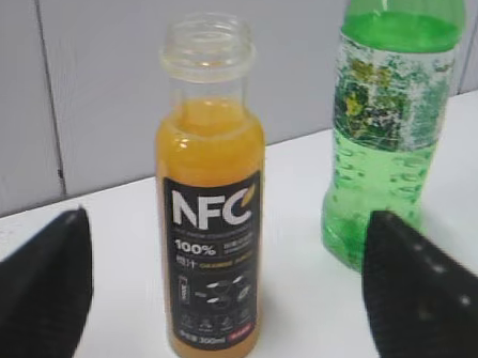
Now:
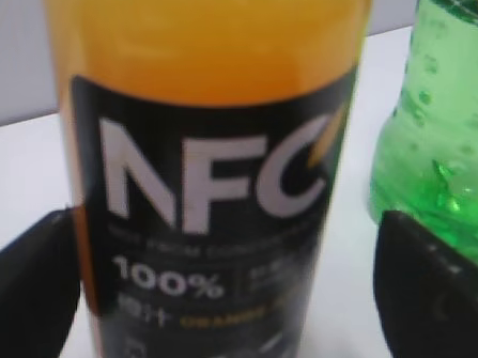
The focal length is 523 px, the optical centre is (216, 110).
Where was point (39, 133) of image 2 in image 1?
[126, 193]
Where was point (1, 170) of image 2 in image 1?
[107, 215]
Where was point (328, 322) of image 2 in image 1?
[287, 298]
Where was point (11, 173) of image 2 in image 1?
[112, 217]
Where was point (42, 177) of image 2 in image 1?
[130, 220]
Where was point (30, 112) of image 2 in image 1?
[121, 180]
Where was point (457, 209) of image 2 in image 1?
[360, 237]
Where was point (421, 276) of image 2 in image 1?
on the gripper
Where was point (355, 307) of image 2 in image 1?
[303, 291]
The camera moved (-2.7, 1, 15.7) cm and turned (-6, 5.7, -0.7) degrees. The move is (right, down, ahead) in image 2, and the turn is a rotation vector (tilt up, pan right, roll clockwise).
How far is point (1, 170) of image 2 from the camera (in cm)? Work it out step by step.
In image 1: (107, 215)
Lens distortion: small
Corrected for the turn = (107, 215) rotated by (6, -5.7, 0.7) degrees = (53, 159)
Disparity in x = 53 - 1 = 52 px
Pixels from centre = 53 - 216 = -163 px
Depth = (focal length · move right - pixels from centre · move ahead) / disparity = (523 · (-2.7) - (-163) · 15.7) / 52 = (-1412.1 - (-2559.1)) / 52 = 1147 / 52 = 22.1 cm
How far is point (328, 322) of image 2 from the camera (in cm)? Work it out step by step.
In image 1: (287, 298)
Lens distortion: small
Corrected for the turn = (287, 298) rotated by (6, -5.7, 0.7) degrees = (231, 237)
Disparity in x = 231 - 328 = -97 px
Pixels from centre = 231 - 216 = 15 px
Depth = (focal length · move right - pixels from centre · move ahead) / disparity = (523 · (-2.7) - 15 · 15.7) / (-97) = (-1412.1 - 235.5) / (-97) = -1647.6 / (-97) = 17.0 cm
